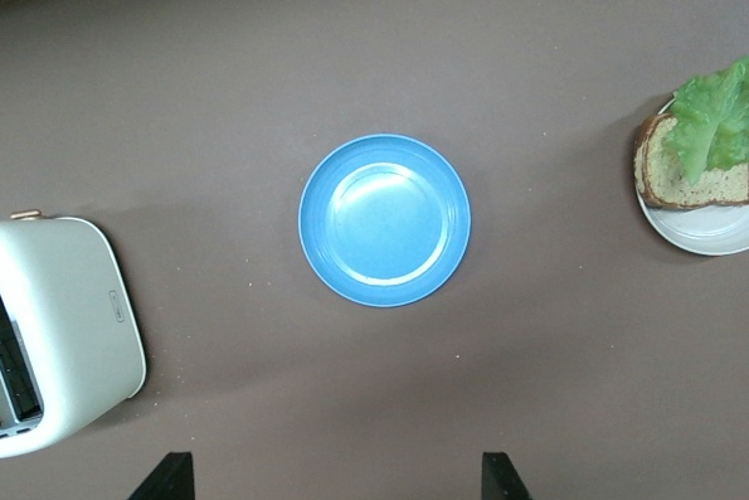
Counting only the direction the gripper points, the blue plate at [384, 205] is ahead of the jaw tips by 42.5cm.
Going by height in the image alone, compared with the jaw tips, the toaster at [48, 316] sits higher.
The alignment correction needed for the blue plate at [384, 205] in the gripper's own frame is 2.6cm to the right and 11.0cm up.
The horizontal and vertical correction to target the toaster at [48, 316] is 29.2cm to the left and 0.0cm up.
